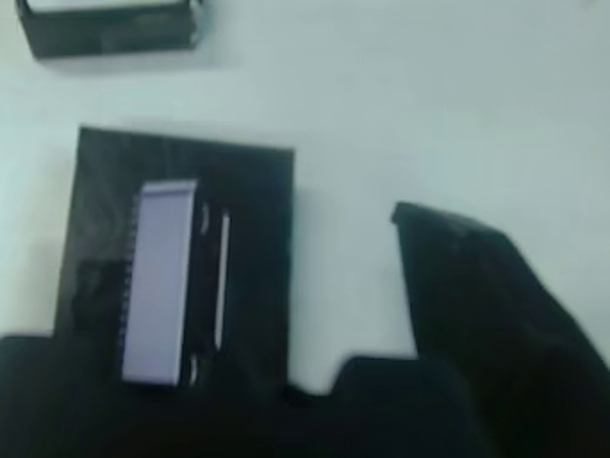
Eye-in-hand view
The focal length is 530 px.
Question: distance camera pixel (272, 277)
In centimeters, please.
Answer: From the lens, pixel (272, 277) is about 13.0 centimeters away.

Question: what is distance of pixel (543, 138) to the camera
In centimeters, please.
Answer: The distance between the lens and pixel (543, 138) is 19.1 centimeters.

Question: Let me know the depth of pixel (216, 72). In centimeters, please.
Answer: The distance from the camera to pixel (216, 72) is 16.5 centimeters.

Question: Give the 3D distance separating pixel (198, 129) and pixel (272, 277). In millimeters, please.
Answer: The 3D distance between pixel (198, 129) and pixel (272, 277) comes to 57 millimeters.

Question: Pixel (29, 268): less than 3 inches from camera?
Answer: no

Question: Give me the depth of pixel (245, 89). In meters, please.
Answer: The z-distance from the camera to pixel (245, 89) is 0.166 meters.

